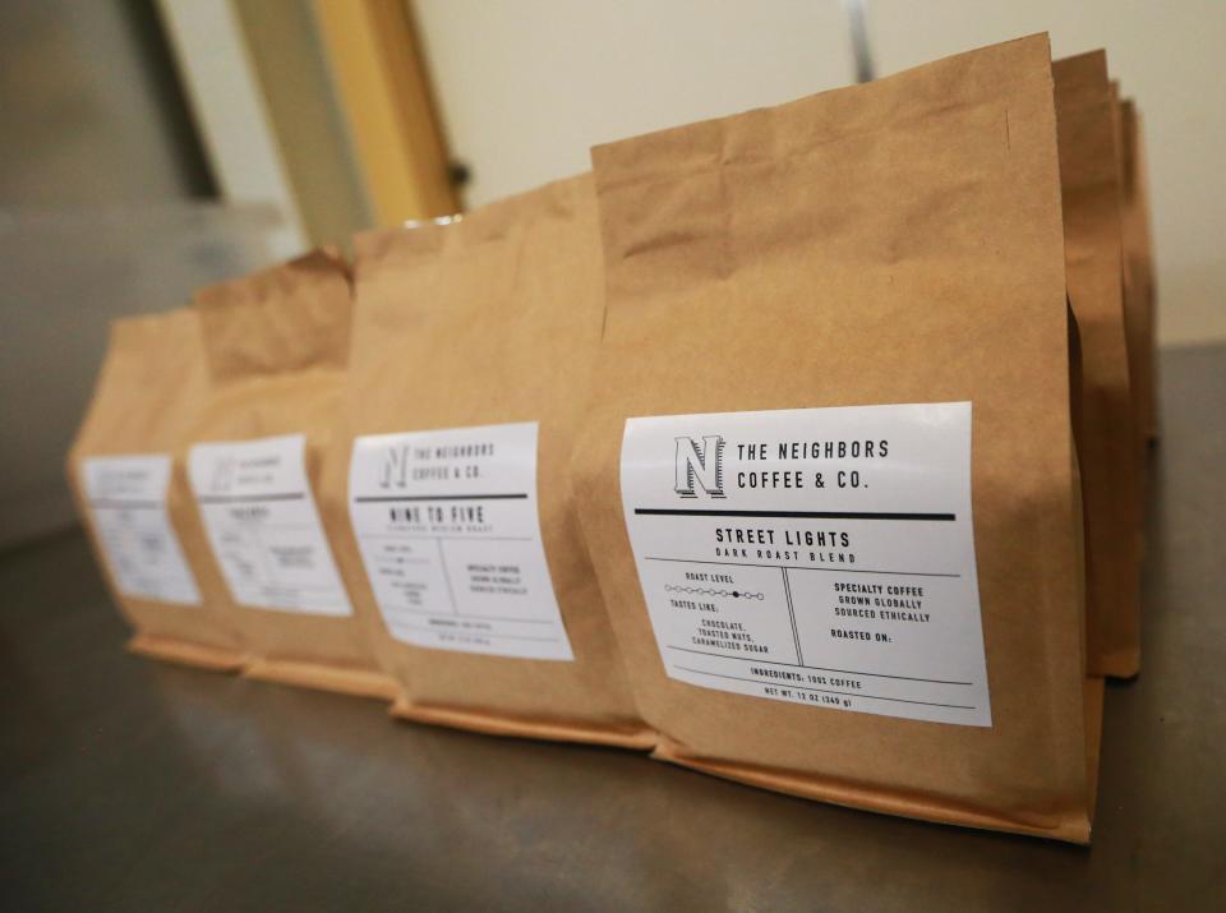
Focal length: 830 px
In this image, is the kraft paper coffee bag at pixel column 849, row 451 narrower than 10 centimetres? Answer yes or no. no
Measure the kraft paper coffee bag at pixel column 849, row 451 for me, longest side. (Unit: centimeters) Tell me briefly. Somewhere around 18.5 centimetres.
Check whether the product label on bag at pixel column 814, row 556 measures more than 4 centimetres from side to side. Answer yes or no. yes
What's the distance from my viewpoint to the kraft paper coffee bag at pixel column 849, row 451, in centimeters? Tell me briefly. 20.3 centimetres, roughly.
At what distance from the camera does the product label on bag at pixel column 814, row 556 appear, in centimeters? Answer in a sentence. The depth is 21.3 centimetres.
